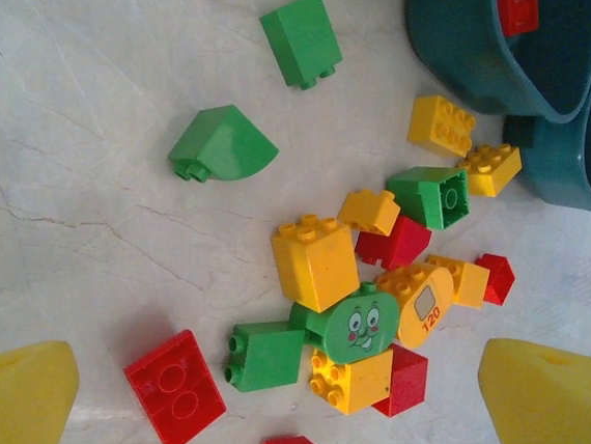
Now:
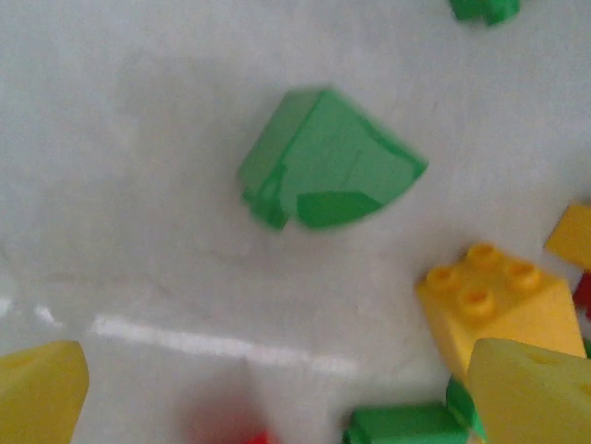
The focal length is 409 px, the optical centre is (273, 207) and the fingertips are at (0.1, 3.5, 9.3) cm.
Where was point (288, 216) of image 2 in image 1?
[210, 173]
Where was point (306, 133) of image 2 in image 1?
[222, 126]
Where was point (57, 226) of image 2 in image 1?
[47, 184]
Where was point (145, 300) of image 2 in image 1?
[102, 240]
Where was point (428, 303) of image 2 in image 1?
[278, 244]
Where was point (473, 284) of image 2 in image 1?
[304, 228]
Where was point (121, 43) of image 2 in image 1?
[104, 72]
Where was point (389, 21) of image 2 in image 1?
[253, 81]
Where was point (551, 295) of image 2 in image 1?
[341, 232]
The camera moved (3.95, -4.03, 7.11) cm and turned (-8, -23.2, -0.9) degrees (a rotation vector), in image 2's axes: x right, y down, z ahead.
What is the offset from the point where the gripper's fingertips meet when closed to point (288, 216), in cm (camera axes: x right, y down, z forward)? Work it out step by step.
Same point in image 1: (210, 173)
Lens distortion: small
Corrected for the turn = (210, 173) rotated by (8, 23.2, 0.9) degrees = (380, 113)
Disparity in y = 113 - 216 = -103 px
Pixels from centre = 113 - 207 = -94 px
Depth = (focal length * move down - pixels from centre * move ahead) / disparity = (409 * (-4.03) - (-94) * 7.11) / (-103) = (-1648.27 - (-668.34)) / (-103) = -979.93 / (-103) = 9.5 cm
Right of the camera = (x - centre x) * depth / focal length = (288 - 273) * 9.5 / 409 = 0.3 cm
Down from the camera = (y - centre y) * depth / focal length = (216 - 207) * 9.5 / 409 = 0.2 cm
Offset = (right, down, depth) - fingertips = (0.3, 0.2, 9.5) - (0.1, 3.5, 9.3) = (0.2, -3.3, 0.2) cm
Between the fingers? no
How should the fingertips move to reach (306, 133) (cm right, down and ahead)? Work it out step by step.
Same point in image 1: (222, 126)
Lens distortion: small
Corrected for the turn = (222, 126) rotated by (8, 23.2, 0.9) degrees = (395, 60)
Disparity in x = 395 - 306 = 89 px
Pixels from centre = 395 - 273 = 122 px
Depth = (focal length * move right - pixels from centre * move ahead) / disparity = (409 * 3.95 - 122 * 7.11) / 89 = (1615.55 - 867.42) / 89 = 748.13 / 89 = 8.4 cm
Right of the camera = (x - centre x) * depth / focal length = (306 - 273) * 8.4 / 409 = 0.7 cm
Down from the camera = (y - centre y) * depth / focal length = (133 - 207) * 8.4 / 409 = -1.5 cm
Offset = (right, down, depth) - fingertips = (0.7, -1.5, 8.4) - (0.1, 3.5, 9.3) = (0.6, -5.0, -0.9) cm
Between the fingers? no
